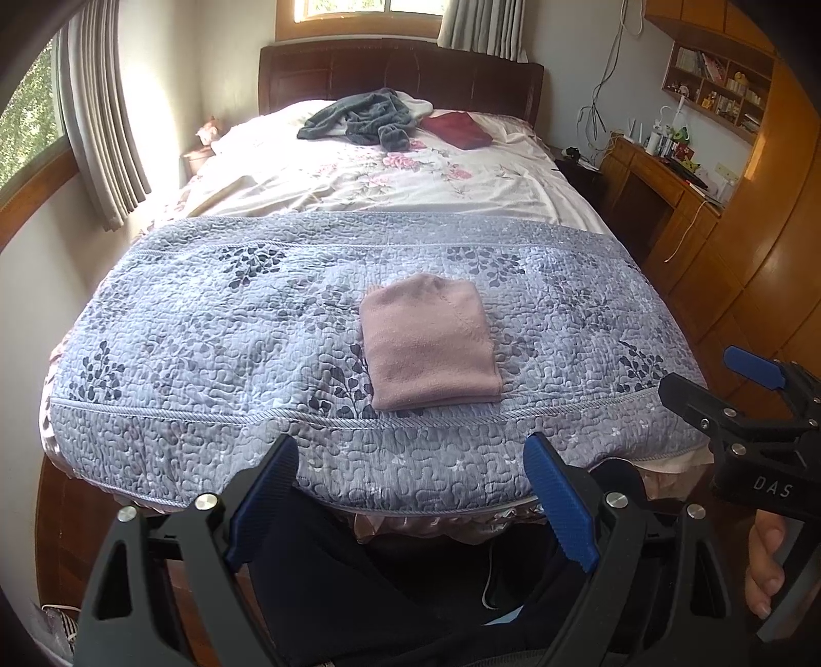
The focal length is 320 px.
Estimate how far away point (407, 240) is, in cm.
79.3
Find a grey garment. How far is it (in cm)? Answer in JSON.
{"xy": [359, 121], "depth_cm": 115.8}
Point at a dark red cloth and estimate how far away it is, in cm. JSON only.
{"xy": [454, 130], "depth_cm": 126.9}
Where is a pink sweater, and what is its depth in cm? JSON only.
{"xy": [430, 342], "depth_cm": 51.3}
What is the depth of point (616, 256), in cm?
82.8
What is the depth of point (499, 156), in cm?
123.2
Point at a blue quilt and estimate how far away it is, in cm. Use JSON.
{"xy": [206, 318], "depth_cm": 54.3}
